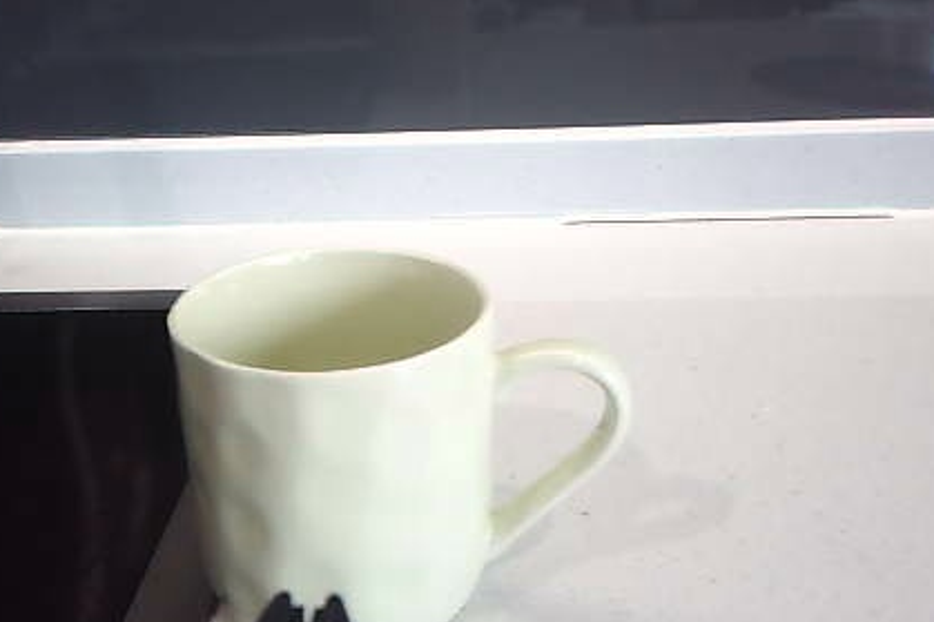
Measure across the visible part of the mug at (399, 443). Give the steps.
True span ~ 12.5 cm
Endpoints: (190, 476), (626, 409)
Span in pixels = sqrt((626 - 190)**2 + (476 - 409)**2) = 441 px
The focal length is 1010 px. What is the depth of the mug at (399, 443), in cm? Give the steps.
Distance from the camera = focal length * true span / span in pixels = 1010 * 12.5 / 441 = 28.6 cm
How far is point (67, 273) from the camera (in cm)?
56.4
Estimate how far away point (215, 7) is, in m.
0.606
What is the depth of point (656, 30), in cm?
60.4
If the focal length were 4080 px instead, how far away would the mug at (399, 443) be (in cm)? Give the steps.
Distance from the camera = focal length * true span / span in pixels = 4080 * 12.5 / 441 = 115.6 cm
